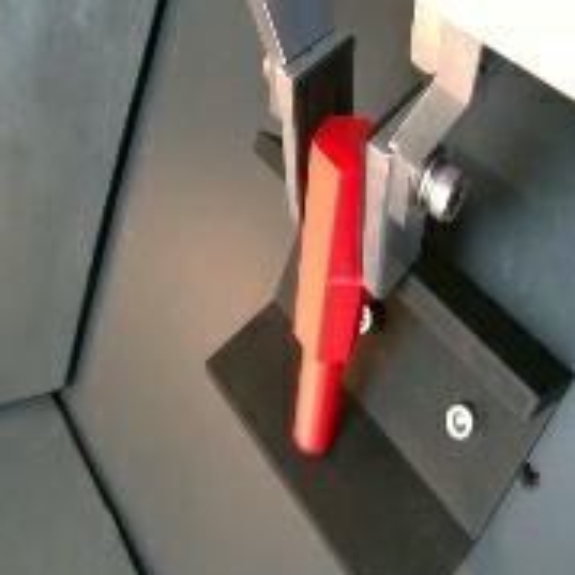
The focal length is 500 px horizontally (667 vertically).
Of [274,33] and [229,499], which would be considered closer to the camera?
[274,33]

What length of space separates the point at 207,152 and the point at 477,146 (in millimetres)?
152

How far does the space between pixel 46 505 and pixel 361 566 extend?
26.3 cm

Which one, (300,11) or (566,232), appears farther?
(566,232)

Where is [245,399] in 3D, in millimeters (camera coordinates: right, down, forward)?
(-17, 36, 214)

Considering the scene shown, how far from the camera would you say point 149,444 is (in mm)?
319

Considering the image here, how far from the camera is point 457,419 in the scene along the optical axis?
0.575ft

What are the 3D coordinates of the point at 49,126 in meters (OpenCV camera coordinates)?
(-0.145, -0.073, 0.324)

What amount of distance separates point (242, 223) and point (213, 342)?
0.053 metres

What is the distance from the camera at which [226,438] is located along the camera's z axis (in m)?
0.273

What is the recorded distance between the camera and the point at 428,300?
144mm

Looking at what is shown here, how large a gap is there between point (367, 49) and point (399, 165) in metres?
0.121

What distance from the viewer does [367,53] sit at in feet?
0.706

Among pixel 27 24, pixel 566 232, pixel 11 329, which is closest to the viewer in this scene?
pixel 566 232

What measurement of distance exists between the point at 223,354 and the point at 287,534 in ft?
0.251

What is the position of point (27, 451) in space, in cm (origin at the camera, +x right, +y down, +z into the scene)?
(-18.9, 9.0, 37.2)

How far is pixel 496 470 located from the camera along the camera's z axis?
0.170 m

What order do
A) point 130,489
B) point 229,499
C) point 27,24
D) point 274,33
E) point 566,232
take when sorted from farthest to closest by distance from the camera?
point 130,489, point 27,24, point 229,499, point 566,232, point 274,33

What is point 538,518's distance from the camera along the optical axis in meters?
0.167

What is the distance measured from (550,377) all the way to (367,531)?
0.078 m

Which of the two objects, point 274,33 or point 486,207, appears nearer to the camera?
point 274,33

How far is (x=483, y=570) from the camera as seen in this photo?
179 mm

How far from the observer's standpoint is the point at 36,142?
1.073 ft
